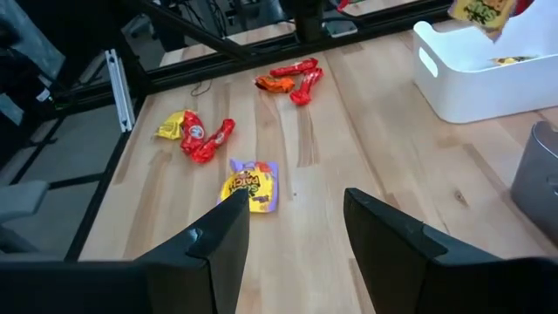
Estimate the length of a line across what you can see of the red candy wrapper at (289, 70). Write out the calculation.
Actual size ≈ 8.2 cm
Edge pixels: (273, 75), (317, 62)
Apparent size = √((317 - 273)² + (75 - 62)²) = 46 px
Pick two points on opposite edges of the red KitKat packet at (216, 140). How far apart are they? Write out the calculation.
Actual size ≈ 8.5 cm
Edge pixels: (196, 162), (234, 122)
Apparent size = √((234 - 196)² + (162 - 122)²) = 55 px
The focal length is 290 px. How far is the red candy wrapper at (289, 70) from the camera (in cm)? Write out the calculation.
Depth = focal length × actual size / apparent size = 290 × 8.2 / 46 = 51.7 cm
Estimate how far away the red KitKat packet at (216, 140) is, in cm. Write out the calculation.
Depth = focal length × actual size / apparent size = 290 × 8.5 / 55 = 44.8 cm
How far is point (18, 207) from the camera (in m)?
0.666
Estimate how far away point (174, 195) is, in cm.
38.2
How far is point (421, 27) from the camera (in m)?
0.378
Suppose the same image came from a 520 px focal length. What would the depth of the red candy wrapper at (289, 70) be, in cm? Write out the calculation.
Depth = focal length × actual size / apparent size = 520 × 8.2 / 46 = 92.7 cm
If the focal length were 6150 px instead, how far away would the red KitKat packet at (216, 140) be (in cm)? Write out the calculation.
Depth = focal length × actual size / apparent size = 6150 × 8.5 / 55 = 950.5 cm
